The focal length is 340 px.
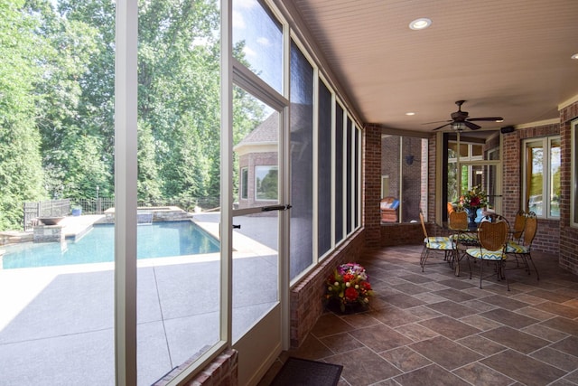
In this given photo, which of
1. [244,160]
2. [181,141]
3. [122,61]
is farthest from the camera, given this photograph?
[244,160]

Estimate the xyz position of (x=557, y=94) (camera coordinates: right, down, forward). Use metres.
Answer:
(4.01, -1.47, 5.00)

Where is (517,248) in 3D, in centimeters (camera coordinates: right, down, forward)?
(317, 77, 466)

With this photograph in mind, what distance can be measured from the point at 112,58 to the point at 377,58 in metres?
3.18

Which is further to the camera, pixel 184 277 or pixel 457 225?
pixel 457 225

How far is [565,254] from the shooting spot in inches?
209

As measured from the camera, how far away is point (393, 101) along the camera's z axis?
17.9ft

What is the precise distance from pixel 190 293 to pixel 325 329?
6.25ft

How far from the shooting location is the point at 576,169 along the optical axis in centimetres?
517

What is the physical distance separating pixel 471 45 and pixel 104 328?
149 inches

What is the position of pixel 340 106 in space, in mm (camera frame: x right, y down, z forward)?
(738, -1254, 4848)

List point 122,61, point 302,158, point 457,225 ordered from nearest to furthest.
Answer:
point 122,61
point 302,158
point 457,225

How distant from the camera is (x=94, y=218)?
41.6 inches

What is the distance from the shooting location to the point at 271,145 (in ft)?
8.04

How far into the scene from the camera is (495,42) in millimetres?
3240

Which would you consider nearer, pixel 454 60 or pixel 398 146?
pixel 454 60

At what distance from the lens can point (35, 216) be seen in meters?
0.88

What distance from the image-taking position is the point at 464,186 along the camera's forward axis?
26.6 ft

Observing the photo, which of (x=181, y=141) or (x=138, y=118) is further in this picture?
(x=181, y=141)

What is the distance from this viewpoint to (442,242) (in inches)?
207

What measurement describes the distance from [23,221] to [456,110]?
21.5ft

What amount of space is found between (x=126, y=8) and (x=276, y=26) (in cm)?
160

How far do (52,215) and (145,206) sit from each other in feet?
1.15
